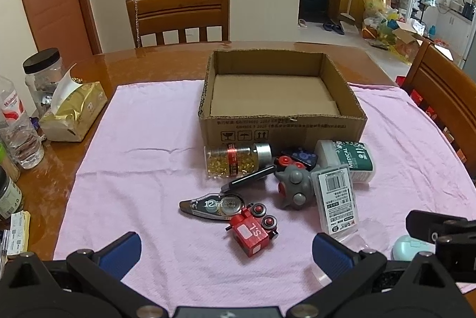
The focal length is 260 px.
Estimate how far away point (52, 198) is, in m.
0.360
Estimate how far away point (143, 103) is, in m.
0.513
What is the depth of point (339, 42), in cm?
266.0
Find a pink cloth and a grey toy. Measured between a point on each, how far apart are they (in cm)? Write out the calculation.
Pink cloth: at (142, 163), depth: about 40.2 cm
Grey toy: at (296, 187), depth: about 32.1 cm
Difference across the image: about 22.2 cm
Depth difference = 40.2 - 32.1 = 8.1 cm
Distance = sqrt(difference across the image^2 + depth difference^2) = sqrt(22.2^2 + 8.1^2) = 23.6 cm
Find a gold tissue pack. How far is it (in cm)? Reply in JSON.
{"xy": [80, 109], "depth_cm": 43.2}
